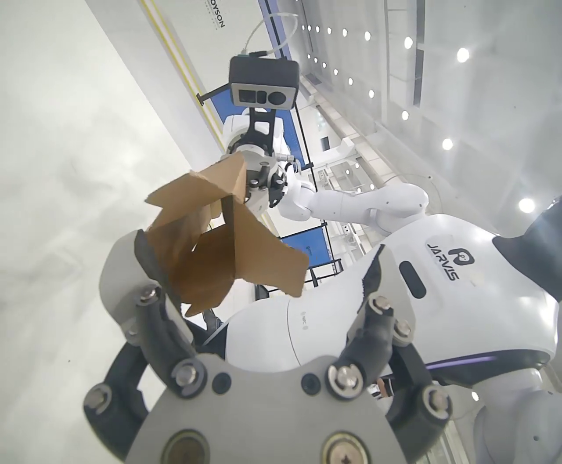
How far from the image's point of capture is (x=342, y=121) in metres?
5.967

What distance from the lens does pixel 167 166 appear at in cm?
54.3

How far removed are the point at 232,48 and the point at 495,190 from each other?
4.413 m

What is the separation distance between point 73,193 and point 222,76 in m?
2.920

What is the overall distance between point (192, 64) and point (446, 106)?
4115 millimetres

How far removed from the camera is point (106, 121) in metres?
0.377

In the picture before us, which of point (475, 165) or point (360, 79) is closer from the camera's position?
point (475, 165)

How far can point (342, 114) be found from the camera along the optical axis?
598.4 cm

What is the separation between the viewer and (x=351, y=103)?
18.791ft

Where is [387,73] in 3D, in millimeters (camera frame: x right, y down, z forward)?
(2548, -3482, 4272)

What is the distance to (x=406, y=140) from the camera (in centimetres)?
456.0

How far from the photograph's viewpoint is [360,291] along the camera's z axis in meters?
0.413

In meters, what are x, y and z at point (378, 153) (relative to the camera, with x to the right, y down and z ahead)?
(2.871, -2.143, 5.378)

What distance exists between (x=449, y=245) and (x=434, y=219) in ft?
0.304

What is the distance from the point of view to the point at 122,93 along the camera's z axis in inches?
17.25

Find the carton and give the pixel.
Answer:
(205, 247)

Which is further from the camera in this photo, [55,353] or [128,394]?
[55,353]

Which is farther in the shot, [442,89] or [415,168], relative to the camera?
[415,168]
